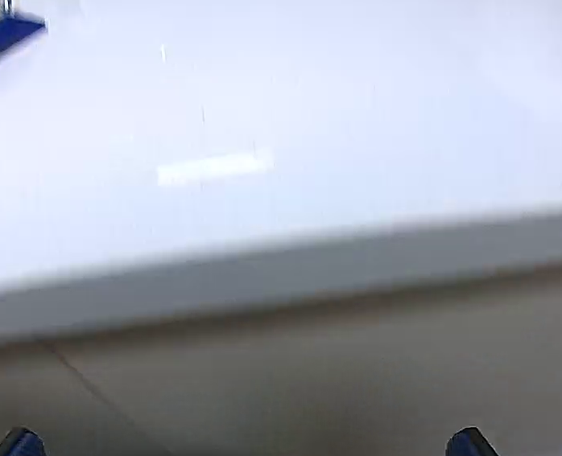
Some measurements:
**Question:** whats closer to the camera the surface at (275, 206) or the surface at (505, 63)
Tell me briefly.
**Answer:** The surface at (275, 206) is closest.

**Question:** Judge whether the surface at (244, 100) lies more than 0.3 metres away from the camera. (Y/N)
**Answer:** N

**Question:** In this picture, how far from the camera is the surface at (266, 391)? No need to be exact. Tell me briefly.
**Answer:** Depth: 0.30 metres.

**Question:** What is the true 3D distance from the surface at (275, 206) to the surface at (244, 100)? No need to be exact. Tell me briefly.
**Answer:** Looks like 0.07 metres.

